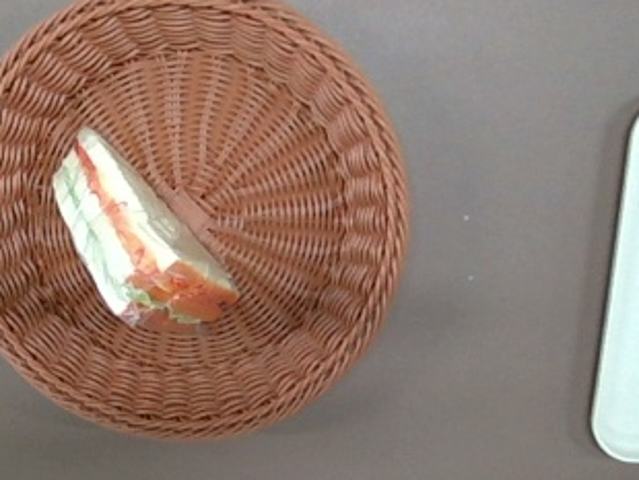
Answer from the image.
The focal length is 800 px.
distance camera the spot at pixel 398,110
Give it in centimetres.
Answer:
Roughly 56.2 cm.
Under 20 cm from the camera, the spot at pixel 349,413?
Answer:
Nope
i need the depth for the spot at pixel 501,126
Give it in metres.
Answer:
That's 0.569 m.
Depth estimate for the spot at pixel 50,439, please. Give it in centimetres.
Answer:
The camera is 57.5 cm from the spot at pixel 50,439.
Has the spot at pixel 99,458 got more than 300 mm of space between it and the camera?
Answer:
Yep
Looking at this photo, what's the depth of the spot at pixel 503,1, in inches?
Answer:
The camera is 22.0 in from the spot at pixel 503,1.
